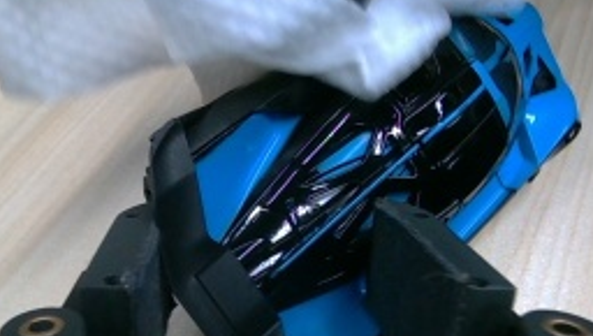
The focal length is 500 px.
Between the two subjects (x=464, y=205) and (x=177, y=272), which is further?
(x=464, y=205)

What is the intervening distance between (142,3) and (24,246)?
97 mm

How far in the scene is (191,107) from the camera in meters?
0.186

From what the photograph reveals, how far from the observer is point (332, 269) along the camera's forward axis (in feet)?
0.312

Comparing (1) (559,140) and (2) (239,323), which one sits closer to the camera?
(2) (239,323)

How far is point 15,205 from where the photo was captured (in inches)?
6.00

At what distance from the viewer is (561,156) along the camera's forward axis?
0.585 ft

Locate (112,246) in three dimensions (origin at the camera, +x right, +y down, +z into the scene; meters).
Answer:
(-0.029, 0.012, 0.075)

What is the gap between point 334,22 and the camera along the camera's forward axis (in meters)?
0.095

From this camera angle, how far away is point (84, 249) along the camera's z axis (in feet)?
0.470

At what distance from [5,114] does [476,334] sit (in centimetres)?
17.9

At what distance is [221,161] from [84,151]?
97 millimetres

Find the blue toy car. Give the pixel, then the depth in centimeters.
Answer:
(383, 181), 10.3 centimeters

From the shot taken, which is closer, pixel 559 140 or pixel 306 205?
pixel 306 205

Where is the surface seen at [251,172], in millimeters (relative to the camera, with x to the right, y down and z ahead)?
(-9, 1, 94)

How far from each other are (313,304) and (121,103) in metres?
0.127

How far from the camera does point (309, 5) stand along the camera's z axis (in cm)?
9.0

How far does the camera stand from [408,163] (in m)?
0.107
